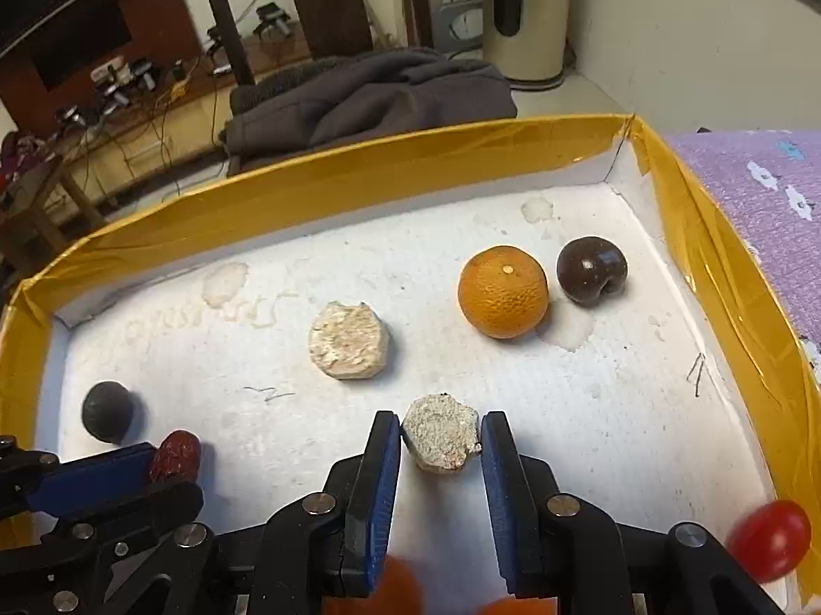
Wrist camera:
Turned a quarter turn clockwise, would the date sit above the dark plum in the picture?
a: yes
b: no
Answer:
a
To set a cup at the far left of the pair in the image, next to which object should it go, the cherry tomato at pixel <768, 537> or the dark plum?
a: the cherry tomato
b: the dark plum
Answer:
b
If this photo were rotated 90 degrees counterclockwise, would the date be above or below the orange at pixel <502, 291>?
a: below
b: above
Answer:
a
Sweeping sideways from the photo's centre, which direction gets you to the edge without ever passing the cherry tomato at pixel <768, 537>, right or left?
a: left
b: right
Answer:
a
